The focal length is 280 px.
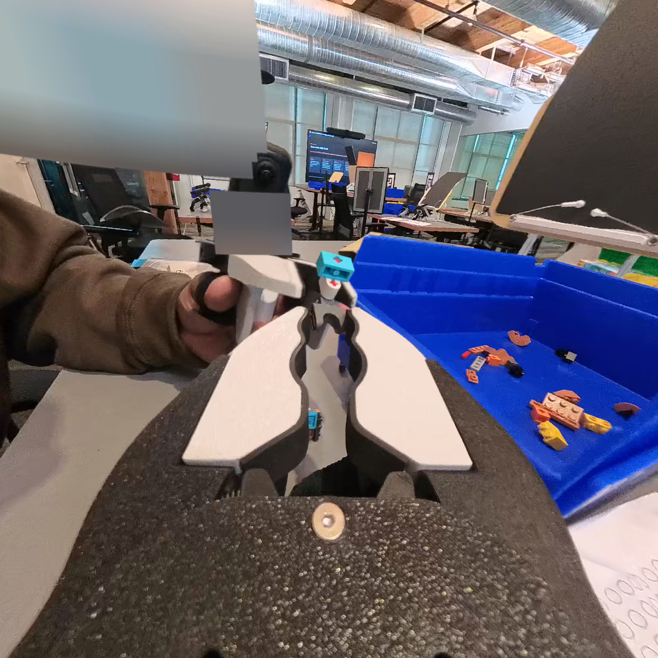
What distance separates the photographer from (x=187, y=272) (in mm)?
463

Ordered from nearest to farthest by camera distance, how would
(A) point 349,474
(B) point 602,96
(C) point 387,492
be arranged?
(C) point 387,492
(A) point 349,474
(B) point 602,96

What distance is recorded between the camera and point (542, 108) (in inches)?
19.26

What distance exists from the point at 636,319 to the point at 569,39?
484.4 cm

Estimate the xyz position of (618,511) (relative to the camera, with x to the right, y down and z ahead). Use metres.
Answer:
(0.180, 0.114, 0.172)

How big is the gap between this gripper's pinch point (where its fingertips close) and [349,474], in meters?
0.127

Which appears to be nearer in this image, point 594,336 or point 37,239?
point 37,239

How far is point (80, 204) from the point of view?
5.462 feet

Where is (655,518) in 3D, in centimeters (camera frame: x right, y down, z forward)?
(20.3, 11.8, 17.2)

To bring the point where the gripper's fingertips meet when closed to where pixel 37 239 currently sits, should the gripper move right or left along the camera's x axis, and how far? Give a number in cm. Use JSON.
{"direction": "left", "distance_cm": 28.7}

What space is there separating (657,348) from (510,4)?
411.9 centimetres

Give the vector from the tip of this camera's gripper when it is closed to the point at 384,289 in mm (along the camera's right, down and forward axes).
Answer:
(57, -32, 136)

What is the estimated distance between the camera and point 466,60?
464.6 cm

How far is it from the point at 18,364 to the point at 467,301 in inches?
25.26

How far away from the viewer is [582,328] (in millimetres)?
323

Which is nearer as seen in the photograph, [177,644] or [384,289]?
[177,644]

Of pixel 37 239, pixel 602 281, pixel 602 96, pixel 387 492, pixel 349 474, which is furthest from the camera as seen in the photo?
pixel 602 96

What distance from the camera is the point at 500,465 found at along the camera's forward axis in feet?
0.210

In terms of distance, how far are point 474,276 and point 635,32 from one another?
0.481m

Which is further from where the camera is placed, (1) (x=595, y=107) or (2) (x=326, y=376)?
(1) (x=595, y=107)

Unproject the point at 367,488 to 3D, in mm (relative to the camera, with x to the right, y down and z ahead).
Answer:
(27, 109, 188)

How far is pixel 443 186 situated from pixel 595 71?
9.095 feet

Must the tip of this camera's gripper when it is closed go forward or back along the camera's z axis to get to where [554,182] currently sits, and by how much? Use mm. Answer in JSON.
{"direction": "forward", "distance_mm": 311}

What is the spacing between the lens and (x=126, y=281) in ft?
0.906

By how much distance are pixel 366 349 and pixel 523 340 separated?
33.0 centimetres

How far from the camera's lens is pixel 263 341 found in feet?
0.335

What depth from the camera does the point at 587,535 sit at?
0.159 meters
